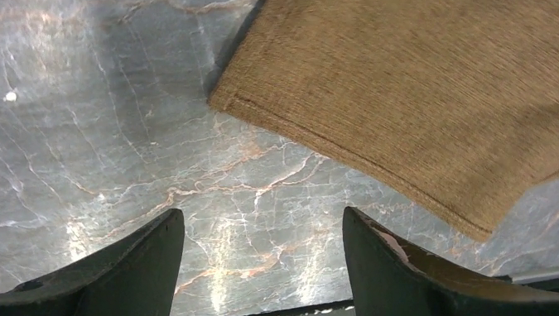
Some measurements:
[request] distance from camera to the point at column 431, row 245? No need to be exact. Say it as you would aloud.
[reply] two hundred eighty millimetres
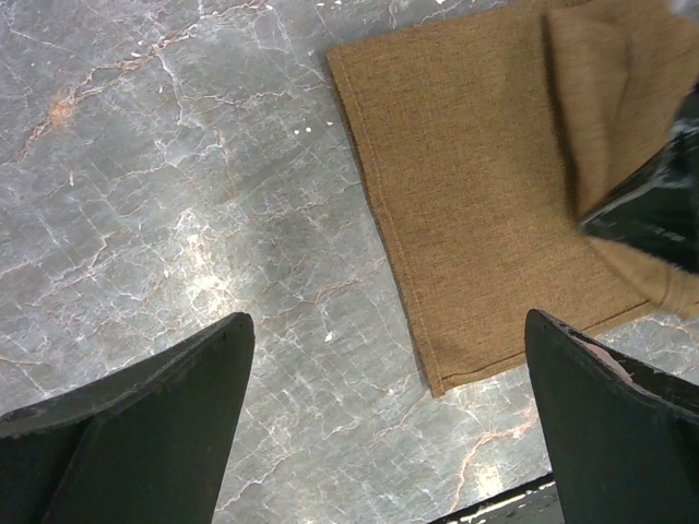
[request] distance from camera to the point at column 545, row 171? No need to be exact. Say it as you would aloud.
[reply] three hundred fourteen millimetres
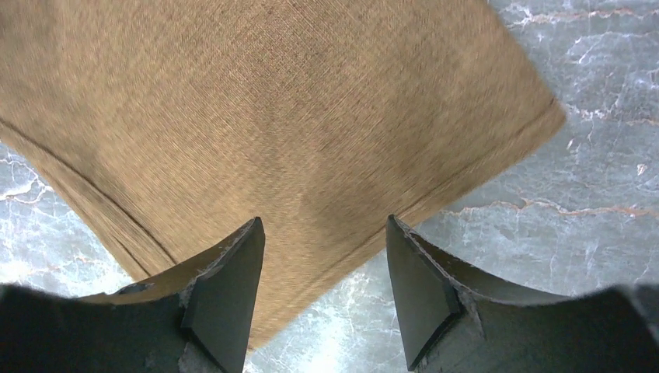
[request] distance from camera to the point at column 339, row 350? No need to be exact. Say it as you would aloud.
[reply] two hundred three millimetres
